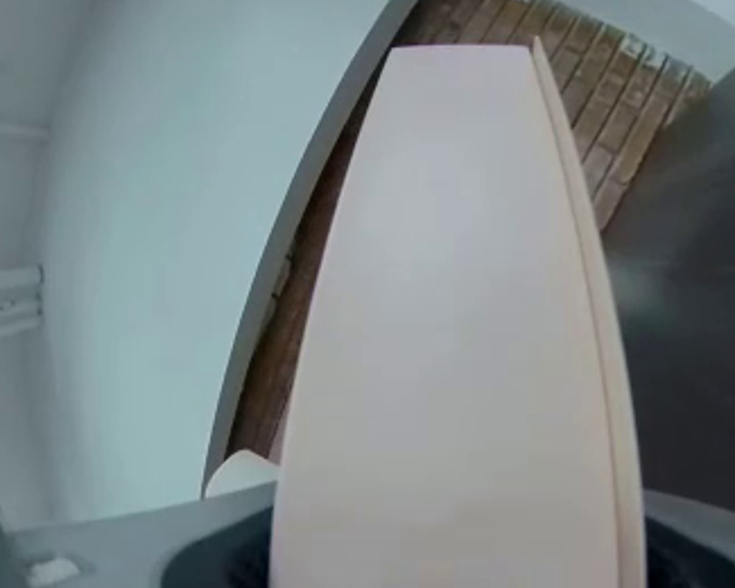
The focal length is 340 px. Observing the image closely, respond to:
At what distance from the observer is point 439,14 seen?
0.74 meters

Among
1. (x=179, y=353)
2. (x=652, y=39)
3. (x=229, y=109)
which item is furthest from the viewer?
(x=179, y=353)

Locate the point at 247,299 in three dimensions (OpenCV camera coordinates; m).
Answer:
(-0.315, 0.014, 0.909)

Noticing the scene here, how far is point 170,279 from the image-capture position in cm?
104.4

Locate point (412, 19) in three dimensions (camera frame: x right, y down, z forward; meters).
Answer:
(0.082, -0.732, 0.773)

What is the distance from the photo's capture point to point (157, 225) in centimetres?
105.1

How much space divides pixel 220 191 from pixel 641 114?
1.07 meters

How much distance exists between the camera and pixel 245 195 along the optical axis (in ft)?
2.88

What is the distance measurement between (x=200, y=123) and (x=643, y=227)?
1.12 meters

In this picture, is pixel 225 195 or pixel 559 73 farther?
pixel 225 195

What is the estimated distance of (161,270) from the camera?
106.1 centimetres

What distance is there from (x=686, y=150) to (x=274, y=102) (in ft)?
2.90

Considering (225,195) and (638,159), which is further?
(225,195)

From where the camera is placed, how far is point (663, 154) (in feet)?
1.50

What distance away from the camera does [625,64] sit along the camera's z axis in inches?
22.22

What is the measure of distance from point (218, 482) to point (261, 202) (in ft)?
2.06

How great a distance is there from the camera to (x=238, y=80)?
86.4 centimetres
